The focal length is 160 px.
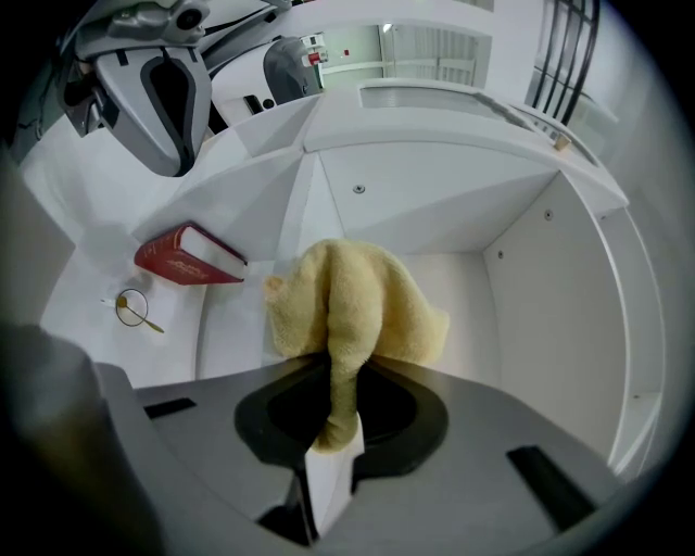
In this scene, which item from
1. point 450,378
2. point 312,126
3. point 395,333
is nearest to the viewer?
point 450,378

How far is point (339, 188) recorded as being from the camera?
0.182 meters

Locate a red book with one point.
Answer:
[190, 256]

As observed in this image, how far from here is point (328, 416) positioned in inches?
3.32

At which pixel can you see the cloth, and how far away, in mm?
(351, 308), 87 mm

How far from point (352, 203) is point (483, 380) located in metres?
0.393

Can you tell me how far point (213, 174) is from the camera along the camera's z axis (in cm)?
25.3

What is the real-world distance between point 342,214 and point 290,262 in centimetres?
14.3

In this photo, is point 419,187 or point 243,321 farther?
point 243,321

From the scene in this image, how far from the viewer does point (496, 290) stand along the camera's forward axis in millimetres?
261

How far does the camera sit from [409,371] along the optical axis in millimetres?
71

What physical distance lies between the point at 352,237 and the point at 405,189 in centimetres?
12.7

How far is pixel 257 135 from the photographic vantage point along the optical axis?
30.7 centimetres

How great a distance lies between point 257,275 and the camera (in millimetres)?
413

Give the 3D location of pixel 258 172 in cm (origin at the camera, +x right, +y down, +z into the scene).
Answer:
(-10.0, -11.5, 15.5)

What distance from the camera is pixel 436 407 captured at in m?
0.042

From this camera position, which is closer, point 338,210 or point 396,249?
point 338,210

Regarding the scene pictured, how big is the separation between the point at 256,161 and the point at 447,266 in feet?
1.230

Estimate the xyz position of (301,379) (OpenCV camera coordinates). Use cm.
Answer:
(-2.1, 4.7, 6.4)
